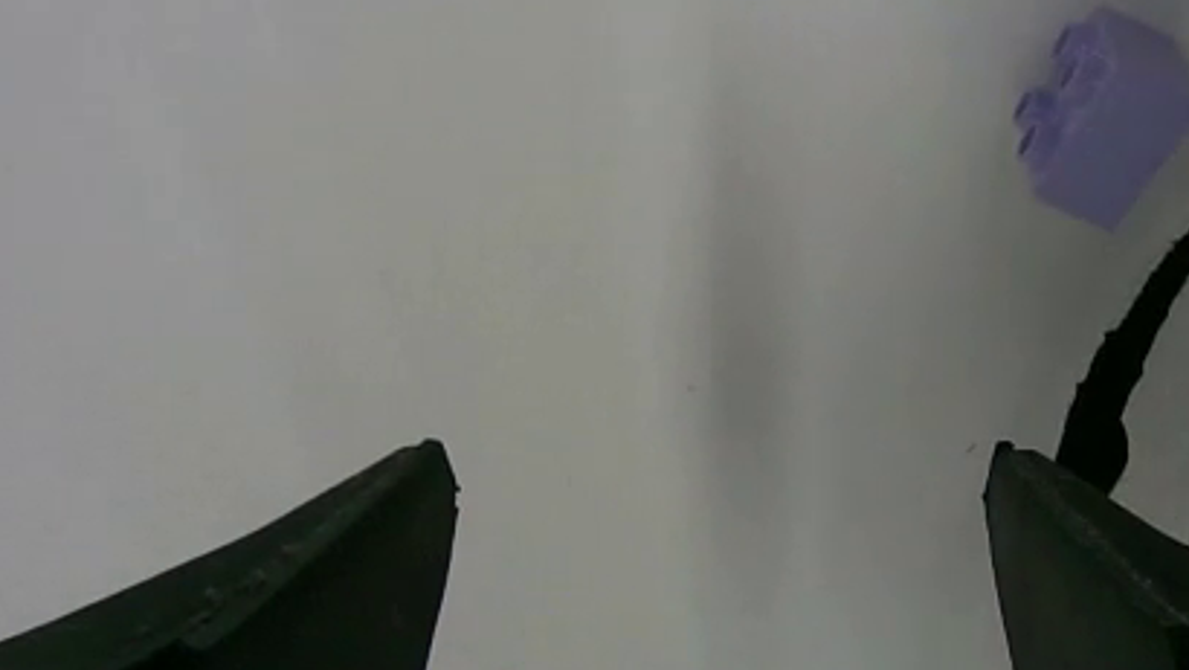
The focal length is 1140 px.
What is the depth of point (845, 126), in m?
0.256
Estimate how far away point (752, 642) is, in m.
0.375
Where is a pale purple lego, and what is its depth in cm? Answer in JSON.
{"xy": [1120, 102], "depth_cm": 21.4}
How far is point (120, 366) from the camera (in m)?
0.326
